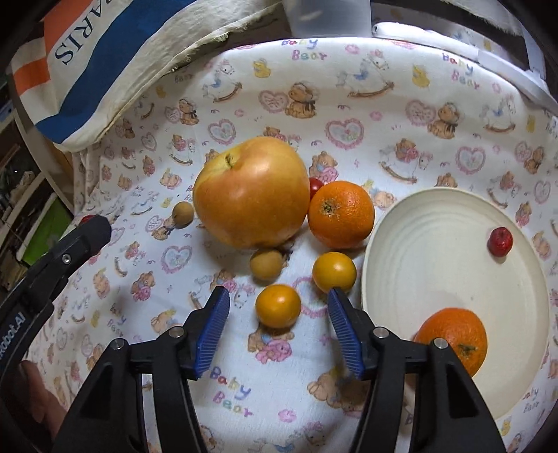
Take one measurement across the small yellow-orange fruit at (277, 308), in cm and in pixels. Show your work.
Actual span ≈ 2.8 cm
Edges: (255, 308), (301, 308)
Apparent span = 301 - 255 = 46 px
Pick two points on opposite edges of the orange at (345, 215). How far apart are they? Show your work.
Actual span ≈ 4.9 cm
Edges: (307, 215), (375, 215)
Apparent span = 375 - 307 = 68 px
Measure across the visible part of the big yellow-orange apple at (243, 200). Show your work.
Actual span ≈ 7.6 cm
Edges: (200, 221), (306, 172)
Apparent span = √((306 - 200)² + (221 - 172)²) = 117 px
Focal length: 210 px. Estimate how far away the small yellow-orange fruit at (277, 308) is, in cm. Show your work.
Distance = focal length × actual span / apparent span = 210 × 2.8 / 46 = 12.8 cm
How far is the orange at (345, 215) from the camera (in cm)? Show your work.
Distance = focal length × actual span / apparent span = 210 × 4.9 / 68 = 15.1 cm
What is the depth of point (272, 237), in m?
0.141
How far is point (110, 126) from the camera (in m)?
0.172
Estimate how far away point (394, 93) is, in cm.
12.7
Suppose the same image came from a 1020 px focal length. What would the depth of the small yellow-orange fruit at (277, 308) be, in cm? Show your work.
Distance = focal length × actual span / apparent span = 1020 × 2.8 / 46 = 62.1 cm
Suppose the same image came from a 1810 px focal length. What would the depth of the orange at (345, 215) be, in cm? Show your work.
Distance = focal length × actual span / apparent span = 1810 × 4.9 / 68 = 130.4 cm
